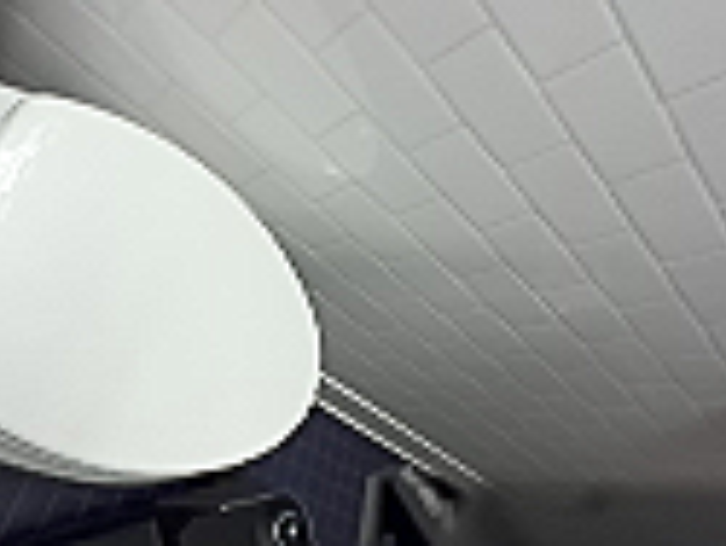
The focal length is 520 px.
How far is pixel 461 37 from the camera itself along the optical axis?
1.531 feet

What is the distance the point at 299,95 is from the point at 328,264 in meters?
0.31

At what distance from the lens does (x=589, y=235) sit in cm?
64.1

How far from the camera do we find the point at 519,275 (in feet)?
2.40

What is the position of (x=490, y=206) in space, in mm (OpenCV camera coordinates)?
(149, -79, 634)

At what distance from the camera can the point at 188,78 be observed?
561 mm

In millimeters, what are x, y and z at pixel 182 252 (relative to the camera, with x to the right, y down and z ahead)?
(-209, -24, 585)

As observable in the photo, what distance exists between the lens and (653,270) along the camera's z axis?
2.178 ft

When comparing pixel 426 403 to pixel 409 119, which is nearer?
pixel 409 119

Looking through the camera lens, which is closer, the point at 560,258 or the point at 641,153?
the point at 641,153

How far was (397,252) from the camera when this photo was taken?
29.39 inches

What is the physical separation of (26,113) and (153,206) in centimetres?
15.4

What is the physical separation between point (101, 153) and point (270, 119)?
0.618 feet

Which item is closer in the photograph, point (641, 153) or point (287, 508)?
point (641, 153)

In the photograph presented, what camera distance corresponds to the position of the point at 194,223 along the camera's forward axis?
23.67 inches

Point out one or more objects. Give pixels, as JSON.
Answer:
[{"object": "lid", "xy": [107, 293]}]

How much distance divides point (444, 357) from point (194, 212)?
55.4 centimetres

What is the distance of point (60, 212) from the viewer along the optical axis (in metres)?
0.50
